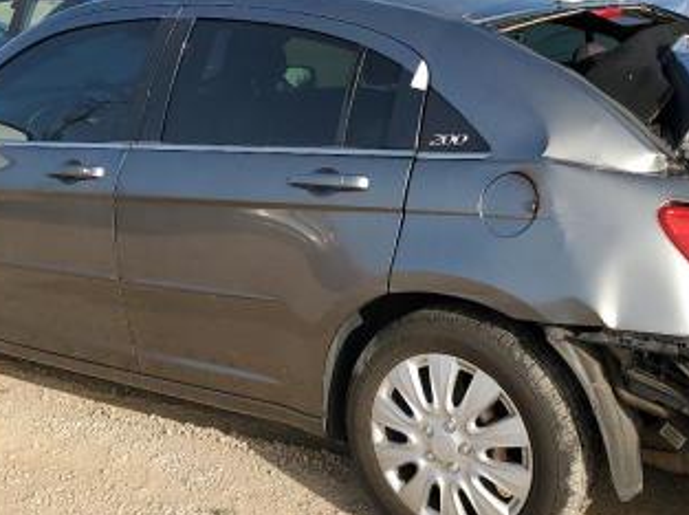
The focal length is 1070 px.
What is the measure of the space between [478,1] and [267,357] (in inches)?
52.5

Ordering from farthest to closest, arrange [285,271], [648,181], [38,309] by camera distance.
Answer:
[38,309]
[285,271]
[648,181]

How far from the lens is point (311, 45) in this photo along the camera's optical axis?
3454 mm

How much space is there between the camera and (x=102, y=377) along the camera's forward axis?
4.02m

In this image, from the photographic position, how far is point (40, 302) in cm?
406

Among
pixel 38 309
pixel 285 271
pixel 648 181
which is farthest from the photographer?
pixel 38 309

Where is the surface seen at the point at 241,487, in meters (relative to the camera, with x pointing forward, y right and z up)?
(3.73, -0.36, -0.80)

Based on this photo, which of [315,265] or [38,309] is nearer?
[315,265]

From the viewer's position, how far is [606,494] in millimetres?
3607

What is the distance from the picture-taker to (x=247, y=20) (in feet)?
11.9

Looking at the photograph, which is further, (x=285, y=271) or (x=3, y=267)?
(x=3, y=267)

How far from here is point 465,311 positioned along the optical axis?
3.04 metres

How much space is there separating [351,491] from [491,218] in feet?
4.06

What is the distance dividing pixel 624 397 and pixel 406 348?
63cm

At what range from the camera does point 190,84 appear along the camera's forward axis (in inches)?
145

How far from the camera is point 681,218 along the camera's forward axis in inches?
108

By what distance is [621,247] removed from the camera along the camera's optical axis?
277cm

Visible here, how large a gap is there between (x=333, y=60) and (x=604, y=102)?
88 centimetres

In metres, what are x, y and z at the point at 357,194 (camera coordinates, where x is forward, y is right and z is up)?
(3.17, 0.04, 0.18)

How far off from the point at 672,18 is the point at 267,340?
183 cm

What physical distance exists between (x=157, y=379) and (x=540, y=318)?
1559mm

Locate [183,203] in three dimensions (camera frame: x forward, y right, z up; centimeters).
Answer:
(354, -53, 18)
